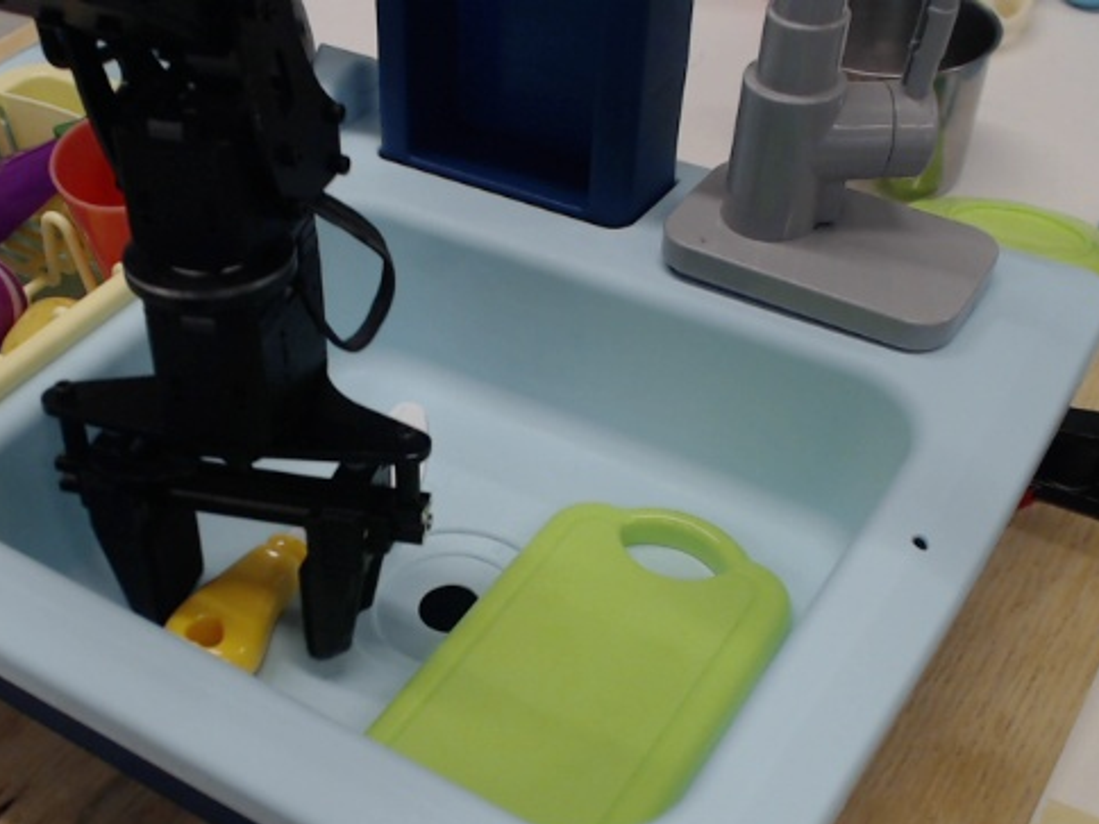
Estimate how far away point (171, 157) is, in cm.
29.2
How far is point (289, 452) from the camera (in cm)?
33.4
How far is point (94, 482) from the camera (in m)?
0.352
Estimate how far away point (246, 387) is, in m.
0.324
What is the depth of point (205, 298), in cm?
30.3
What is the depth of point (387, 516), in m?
0.345
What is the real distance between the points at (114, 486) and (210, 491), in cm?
2.4
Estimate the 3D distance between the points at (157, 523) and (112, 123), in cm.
11.8
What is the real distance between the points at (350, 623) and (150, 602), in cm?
5.8
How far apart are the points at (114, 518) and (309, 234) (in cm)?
8.9
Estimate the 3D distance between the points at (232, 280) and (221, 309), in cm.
0.7
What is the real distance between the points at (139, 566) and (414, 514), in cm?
7.9
